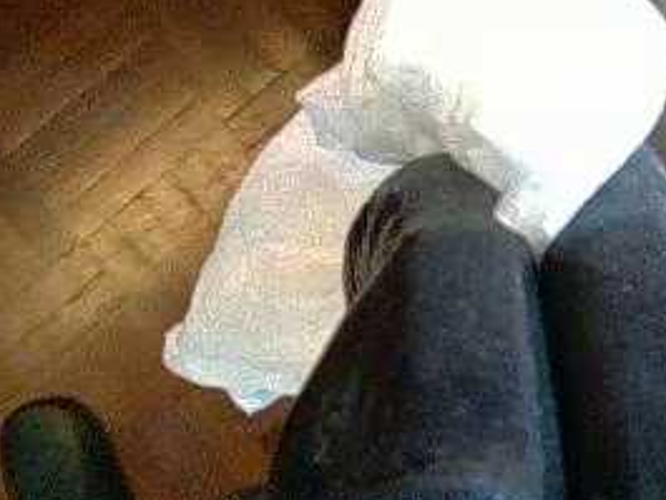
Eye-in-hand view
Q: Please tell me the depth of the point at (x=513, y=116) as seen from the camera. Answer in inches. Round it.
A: 3 inches
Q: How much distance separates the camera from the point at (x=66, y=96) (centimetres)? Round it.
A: 72 centimetres
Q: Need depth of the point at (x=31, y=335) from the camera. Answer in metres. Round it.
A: 0.71 metres
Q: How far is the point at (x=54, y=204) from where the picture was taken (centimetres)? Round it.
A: 72 centimetres
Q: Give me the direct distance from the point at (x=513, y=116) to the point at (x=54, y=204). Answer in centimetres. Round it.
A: 68 centimetres
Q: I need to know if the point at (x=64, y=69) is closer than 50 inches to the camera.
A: yes
